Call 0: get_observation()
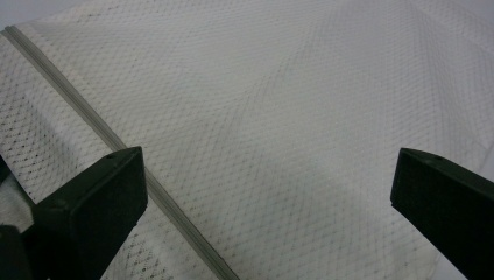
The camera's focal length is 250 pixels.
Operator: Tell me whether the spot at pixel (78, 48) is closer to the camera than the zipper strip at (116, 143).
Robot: no
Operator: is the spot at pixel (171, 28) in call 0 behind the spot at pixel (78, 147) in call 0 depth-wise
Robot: yes
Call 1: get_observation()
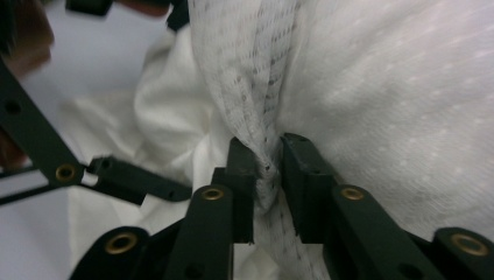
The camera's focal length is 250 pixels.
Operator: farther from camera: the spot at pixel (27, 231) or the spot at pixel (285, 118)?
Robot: the spot at pixel (27, 231)
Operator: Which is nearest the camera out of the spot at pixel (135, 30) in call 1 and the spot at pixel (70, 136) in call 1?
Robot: the spot at pixel (70, 136) in call 1
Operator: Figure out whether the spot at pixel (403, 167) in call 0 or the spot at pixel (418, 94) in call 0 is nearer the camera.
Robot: the spot at pixel (403, 167) in call 0
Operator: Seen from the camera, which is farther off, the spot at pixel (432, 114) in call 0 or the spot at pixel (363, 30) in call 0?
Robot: the spot at pixel (363, 30) in call 0
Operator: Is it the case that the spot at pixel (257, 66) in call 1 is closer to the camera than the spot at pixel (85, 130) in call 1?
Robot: yes
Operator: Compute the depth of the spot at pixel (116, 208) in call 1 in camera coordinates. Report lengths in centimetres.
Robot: 18.3 centimetres
